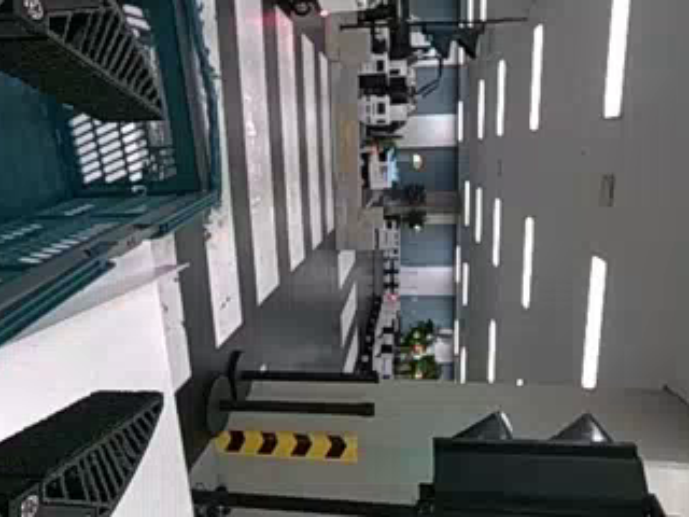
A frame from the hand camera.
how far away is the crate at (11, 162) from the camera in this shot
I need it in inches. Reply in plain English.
In this image, the depth of the crate at (11, 162) is roughly 16.0 in.
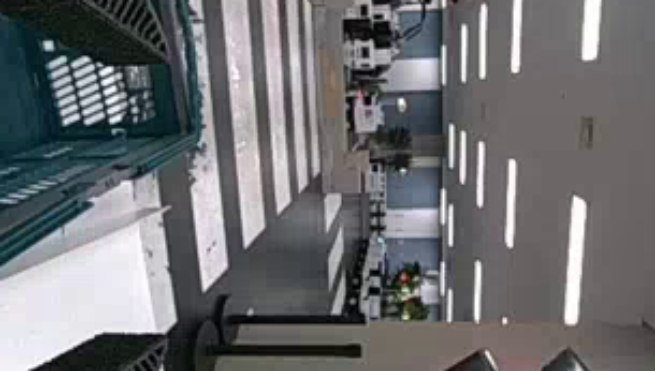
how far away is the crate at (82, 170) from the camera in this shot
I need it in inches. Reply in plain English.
In this image, the depth of the crate at (82, 170) is roughly 13.9 in.
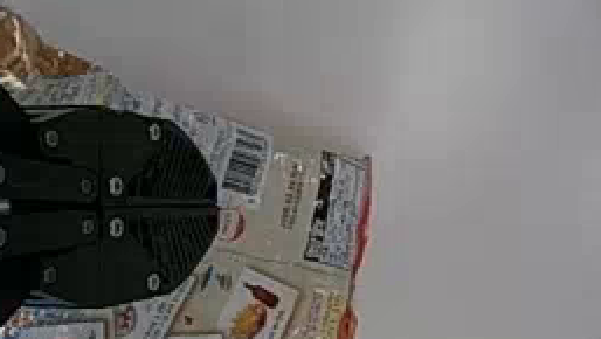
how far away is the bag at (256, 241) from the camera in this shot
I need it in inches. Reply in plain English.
In this image, the depth of the bag at (256, 241) is roughly 9.5 in.
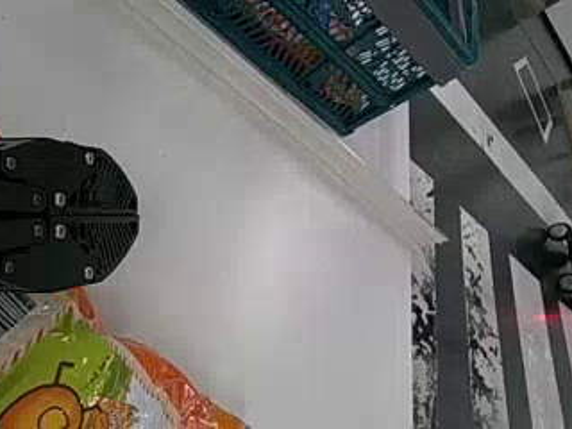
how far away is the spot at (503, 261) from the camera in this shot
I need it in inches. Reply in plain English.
In this image, the depth of the spot at (503, 261) is roughly 113.3 in.
